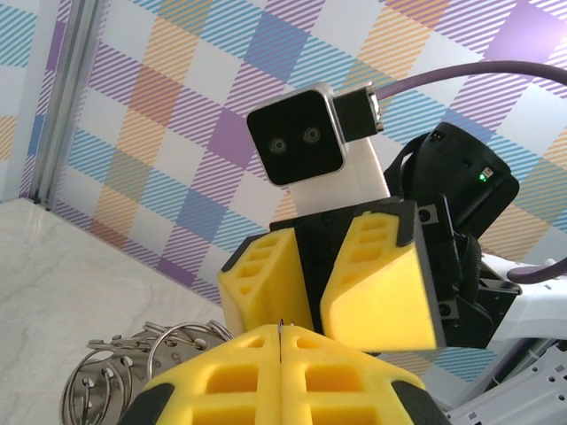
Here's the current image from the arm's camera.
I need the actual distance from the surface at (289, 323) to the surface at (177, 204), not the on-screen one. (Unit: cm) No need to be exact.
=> Around 62 cm.
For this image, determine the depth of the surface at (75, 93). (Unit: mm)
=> It's about 672 mm away.
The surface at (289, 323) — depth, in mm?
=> Estimated at 137 mm.
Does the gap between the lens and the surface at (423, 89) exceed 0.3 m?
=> Yes.
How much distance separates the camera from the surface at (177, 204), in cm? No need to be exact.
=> It's roughly 72 cm from the lens.
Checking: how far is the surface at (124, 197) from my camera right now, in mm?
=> Its depth is about 738 mm.
